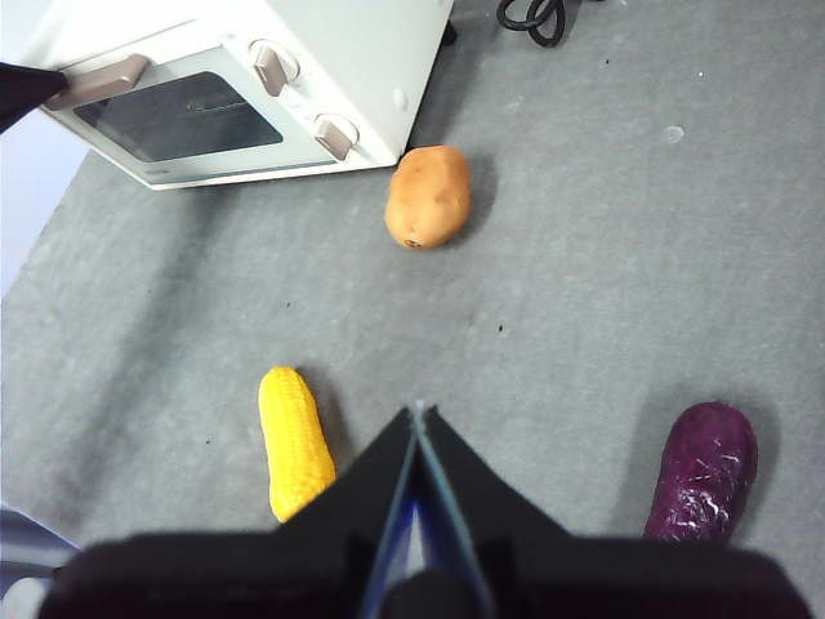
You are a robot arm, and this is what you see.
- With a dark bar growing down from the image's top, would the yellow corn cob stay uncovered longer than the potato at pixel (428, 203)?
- yes
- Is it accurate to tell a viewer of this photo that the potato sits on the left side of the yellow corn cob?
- no
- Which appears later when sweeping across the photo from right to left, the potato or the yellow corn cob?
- the yellow corn cob
